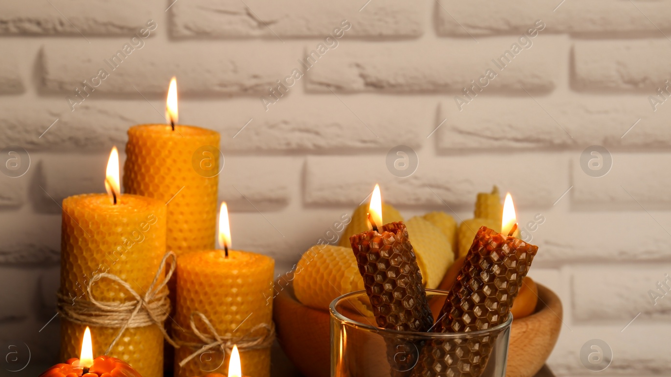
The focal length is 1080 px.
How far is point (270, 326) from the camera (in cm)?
59.5
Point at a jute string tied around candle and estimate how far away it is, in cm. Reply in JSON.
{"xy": [122, 310], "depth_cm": 56.6}
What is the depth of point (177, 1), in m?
0.66
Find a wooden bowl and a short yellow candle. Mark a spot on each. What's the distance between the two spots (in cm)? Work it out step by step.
Wooden bowl: at (315, 337), depth ~ 58.2 cm
Short yellow candle: at (121, 257), depth ~ 56.0 cm
Offset across the image ~ 11.0 cm
Depth offset = 58.2 - 56.0 = 2.2 cm
Total distance = sqrt(offset across the image**2 + depth offset**2) = sqrt(11.0**2 + 2.2**2) = 11.2 cm
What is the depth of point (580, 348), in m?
0.73
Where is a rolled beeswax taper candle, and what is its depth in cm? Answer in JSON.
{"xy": [452, 360], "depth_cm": 46.7}
